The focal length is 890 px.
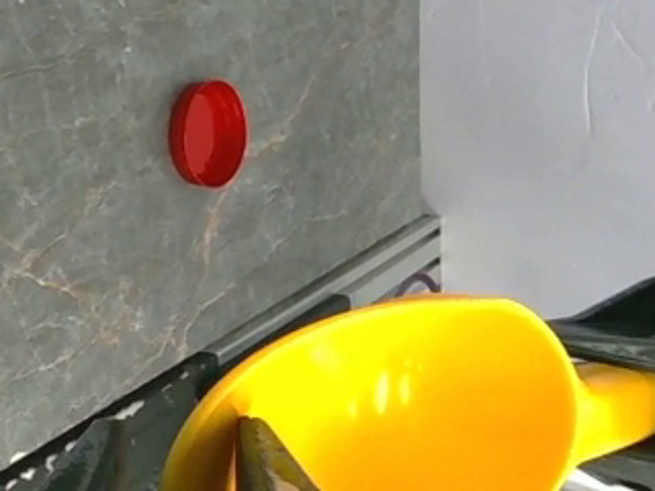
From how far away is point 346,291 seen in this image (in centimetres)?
73.8

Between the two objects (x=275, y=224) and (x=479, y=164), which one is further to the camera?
(x=479, y=164)

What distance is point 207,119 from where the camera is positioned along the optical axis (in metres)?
0.538

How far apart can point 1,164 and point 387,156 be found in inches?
17.15

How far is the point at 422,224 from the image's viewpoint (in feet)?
2.851

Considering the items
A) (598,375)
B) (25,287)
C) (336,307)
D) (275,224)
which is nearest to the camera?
(598,375)

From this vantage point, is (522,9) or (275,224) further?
(522,9)

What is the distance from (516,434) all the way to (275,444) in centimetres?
8.7

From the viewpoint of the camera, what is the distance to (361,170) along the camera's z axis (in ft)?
2.444

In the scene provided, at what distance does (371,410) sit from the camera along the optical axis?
0.180m

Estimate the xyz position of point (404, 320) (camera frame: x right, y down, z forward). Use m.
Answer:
(0.015, 0.015, 0.182)

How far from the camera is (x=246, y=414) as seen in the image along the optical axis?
143mm

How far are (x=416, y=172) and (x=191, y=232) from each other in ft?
1.145

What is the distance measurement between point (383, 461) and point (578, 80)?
2.233 ft

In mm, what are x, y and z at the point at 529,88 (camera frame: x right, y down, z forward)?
(171, -135, 826)

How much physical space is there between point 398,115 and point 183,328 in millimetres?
334

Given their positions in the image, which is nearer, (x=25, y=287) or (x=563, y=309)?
(x=25, y=287)

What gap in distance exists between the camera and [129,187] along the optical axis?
491 millimetres

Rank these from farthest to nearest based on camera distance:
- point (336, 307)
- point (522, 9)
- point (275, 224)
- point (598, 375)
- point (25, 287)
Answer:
point (522, 9)
point (336, 307)
point (275, 224)
point (25, 287)
point (598, 375)

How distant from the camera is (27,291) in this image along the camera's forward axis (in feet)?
1.407

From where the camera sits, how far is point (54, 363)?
45.1 centimetres

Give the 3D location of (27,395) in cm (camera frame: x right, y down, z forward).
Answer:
(-15.5, 7.7, 43.5)

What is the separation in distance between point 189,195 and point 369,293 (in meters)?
0.273
